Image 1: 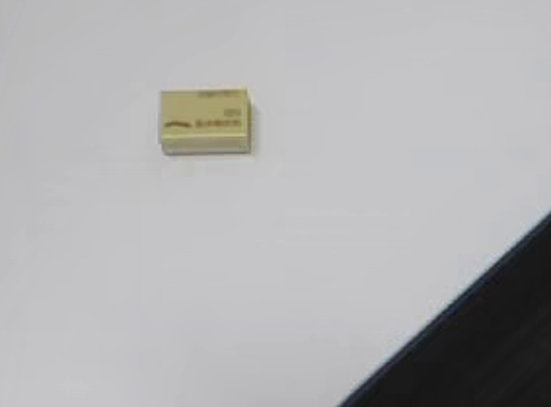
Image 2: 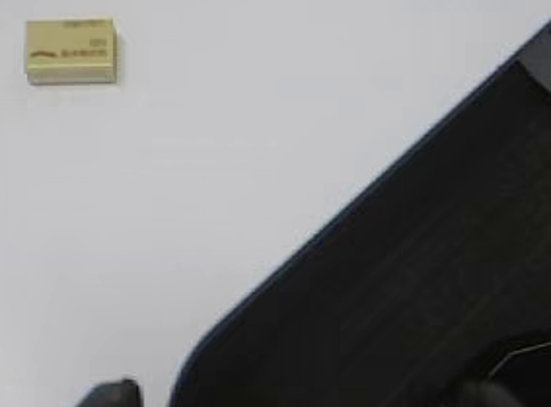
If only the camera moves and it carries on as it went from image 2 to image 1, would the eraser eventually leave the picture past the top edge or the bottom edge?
The bottom edge.

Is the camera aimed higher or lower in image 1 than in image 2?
Higher.

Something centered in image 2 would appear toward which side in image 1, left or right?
Right.

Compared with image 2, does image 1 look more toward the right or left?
Left.

